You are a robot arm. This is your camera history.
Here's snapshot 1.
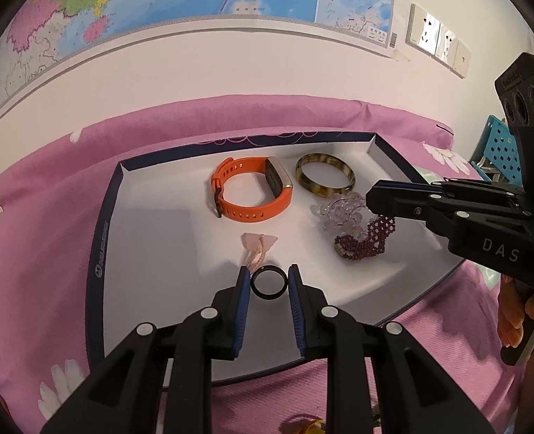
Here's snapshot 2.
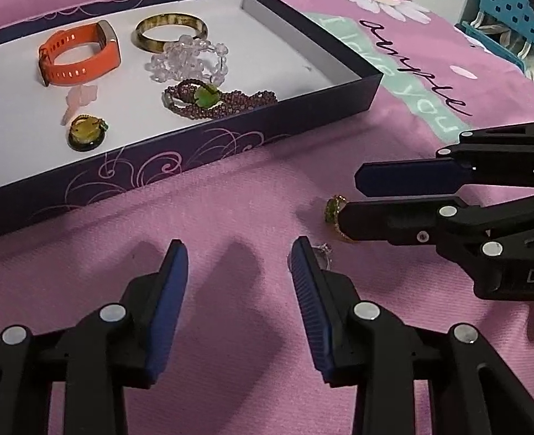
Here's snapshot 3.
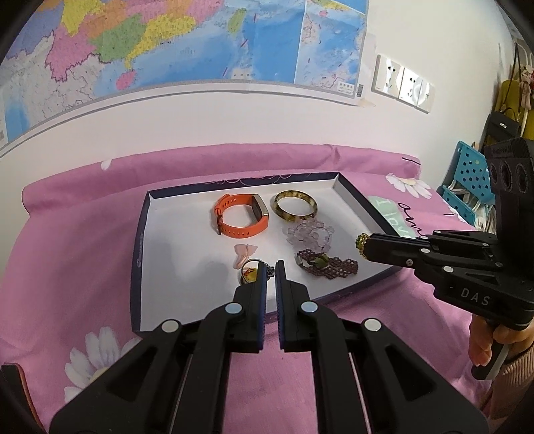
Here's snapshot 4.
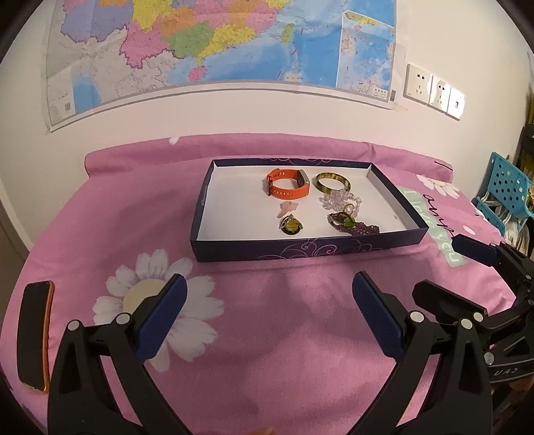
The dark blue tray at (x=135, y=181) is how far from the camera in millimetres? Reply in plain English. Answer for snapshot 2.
Close to 156 mm.
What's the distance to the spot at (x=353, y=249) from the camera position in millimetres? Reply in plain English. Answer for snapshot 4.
It's 218 mm away.
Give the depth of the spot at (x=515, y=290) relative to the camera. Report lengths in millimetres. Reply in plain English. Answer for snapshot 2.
It's 85 mm away.
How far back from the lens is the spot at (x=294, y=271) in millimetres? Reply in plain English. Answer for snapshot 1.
Close to 112 mm.
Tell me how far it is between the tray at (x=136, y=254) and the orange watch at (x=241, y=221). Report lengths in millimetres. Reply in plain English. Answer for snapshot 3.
Around 132 mm.
